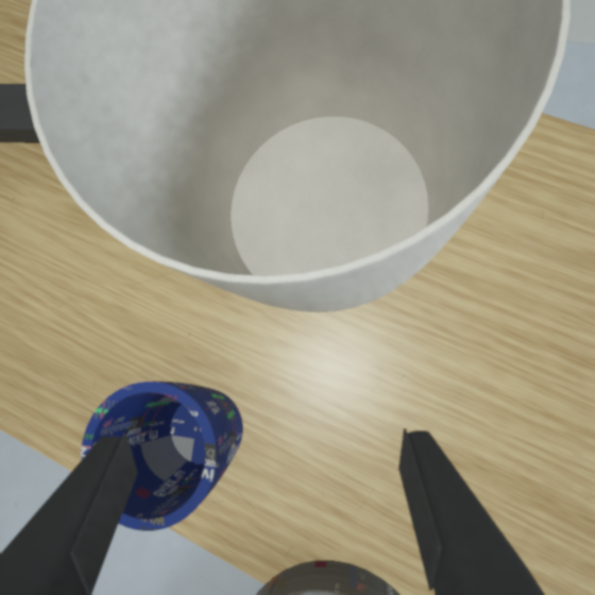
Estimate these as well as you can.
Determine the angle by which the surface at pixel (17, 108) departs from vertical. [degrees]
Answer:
90°
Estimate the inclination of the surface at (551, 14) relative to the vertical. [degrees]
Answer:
0°
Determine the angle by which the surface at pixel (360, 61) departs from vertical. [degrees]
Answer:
5°
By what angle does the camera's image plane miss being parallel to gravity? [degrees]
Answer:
79°
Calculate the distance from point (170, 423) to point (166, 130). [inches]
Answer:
5 inches
